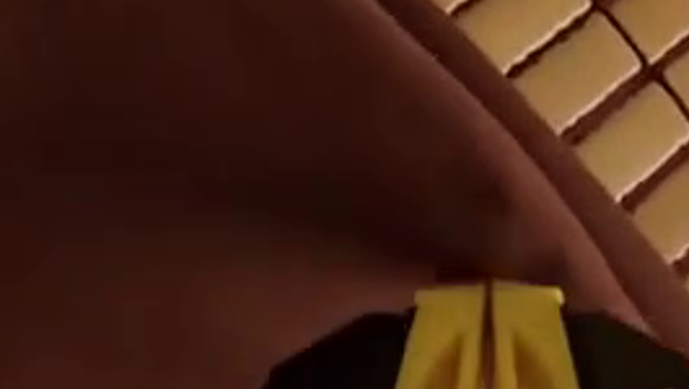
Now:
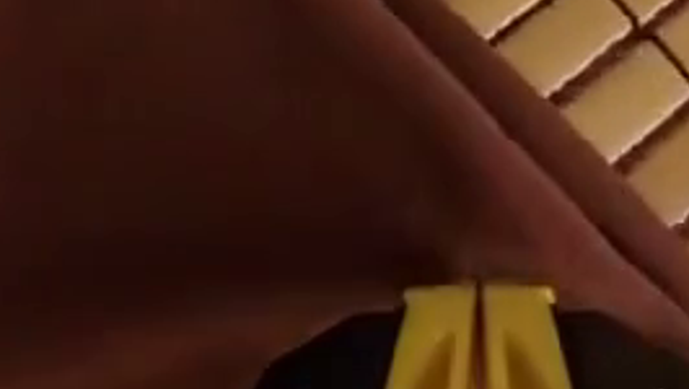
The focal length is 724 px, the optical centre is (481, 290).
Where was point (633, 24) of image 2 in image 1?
[642, 64]
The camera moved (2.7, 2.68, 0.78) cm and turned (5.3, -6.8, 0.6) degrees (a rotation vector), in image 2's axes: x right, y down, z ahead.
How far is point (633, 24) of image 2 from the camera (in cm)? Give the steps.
In image 1: (642, 64)
Lens distortion: too large to triangulate
Depth by eye ≈ 19.5 cm
